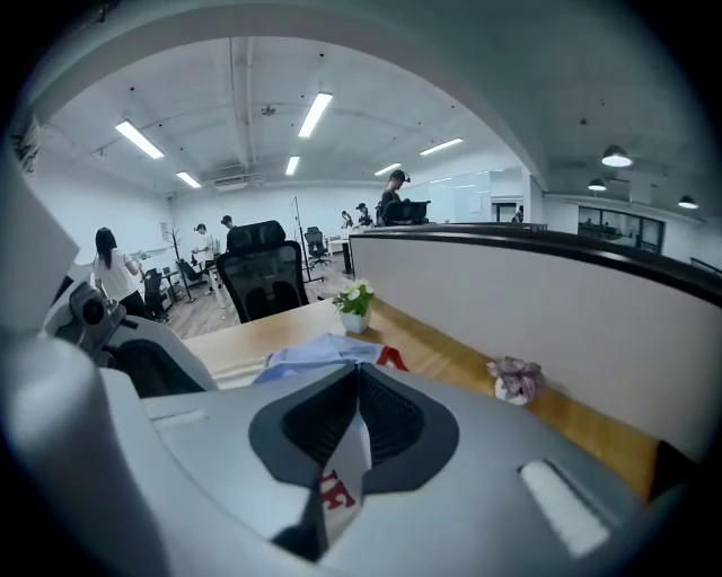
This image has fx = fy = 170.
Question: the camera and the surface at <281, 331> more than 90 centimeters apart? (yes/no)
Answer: No.

